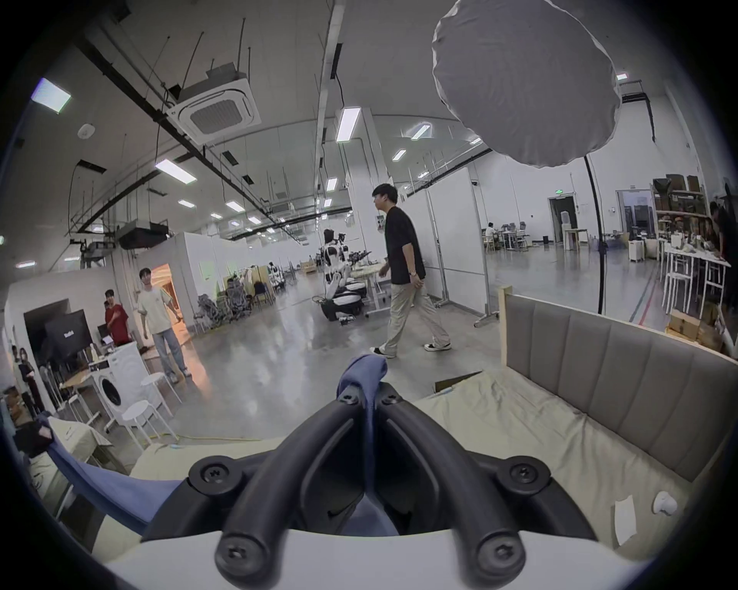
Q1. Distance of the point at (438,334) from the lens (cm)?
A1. Roughly 209cm.

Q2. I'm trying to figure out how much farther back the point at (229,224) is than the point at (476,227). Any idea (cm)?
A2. By about 416cm.

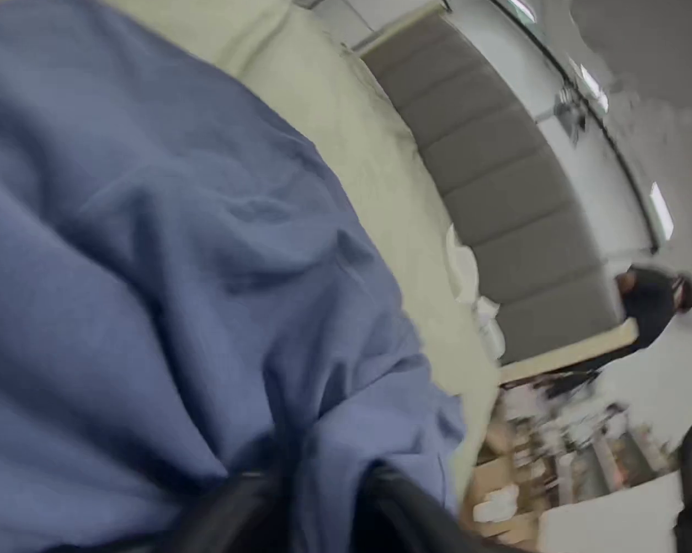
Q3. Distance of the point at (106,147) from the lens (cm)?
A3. Roughly 8cm.

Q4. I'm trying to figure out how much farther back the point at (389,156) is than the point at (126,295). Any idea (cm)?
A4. By about 41cm.

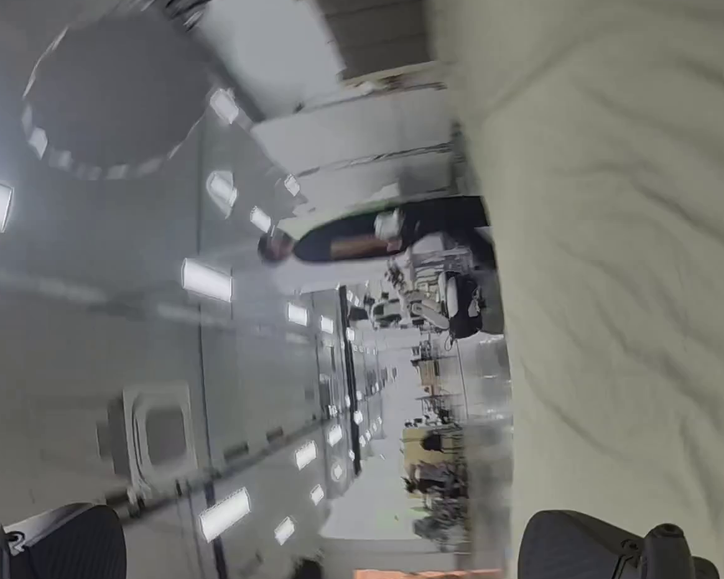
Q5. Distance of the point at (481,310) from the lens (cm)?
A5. Roughly 385cm.

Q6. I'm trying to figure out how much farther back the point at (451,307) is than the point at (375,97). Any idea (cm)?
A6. By about 128cm.

